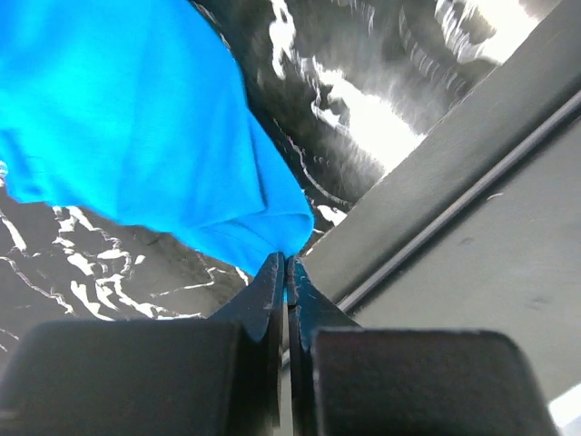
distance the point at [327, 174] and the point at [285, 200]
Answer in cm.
Approximately 3.4 centimeters.
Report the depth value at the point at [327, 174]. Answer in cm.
It's about 17.2 centimeters away.
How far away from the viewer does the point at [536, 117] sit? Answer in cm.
Depth: 15.9 centimeters.
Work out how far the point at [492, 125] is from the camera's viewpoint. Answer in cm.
Maybe 16.1 centimeters.
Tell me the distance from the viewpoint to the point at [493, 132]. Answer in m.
Depth: 0.162 meters.
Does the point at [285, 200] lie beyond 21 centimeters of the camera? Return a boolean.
False
